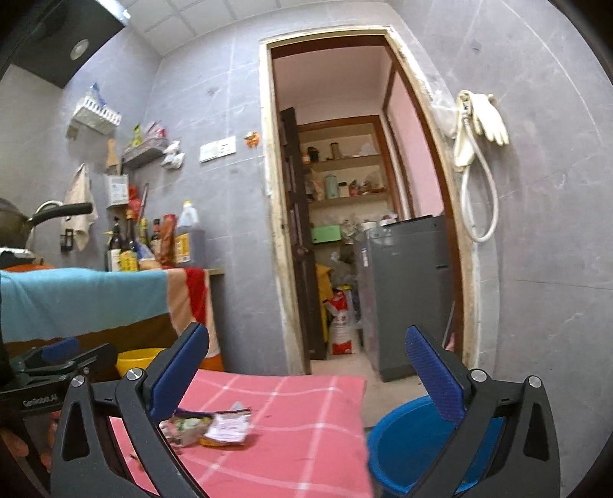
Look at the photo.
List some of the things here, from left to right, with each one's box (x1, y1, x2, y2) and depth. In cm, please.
dark glass bottle: [107, 216, 123, 272]; 71.1 cm
dark glass bottle: [121, 210, 138, 272]; 68.9 cm
dark glass bottle: [139, 218, 150, 247]; 82.2 cm
dark glass bottle: [150, 218, 161, 259]; 83.0 cm
clear plastic jug: [175, 201, 206, 268]; 69.2 cm
green box: [311, 225, 342, 244]; 190.2 cm
gray washing machine: [355, 215, 453, 382]; 110.4 cm
white shower hose: [460, 110, 499, 243]; 60.8 cm

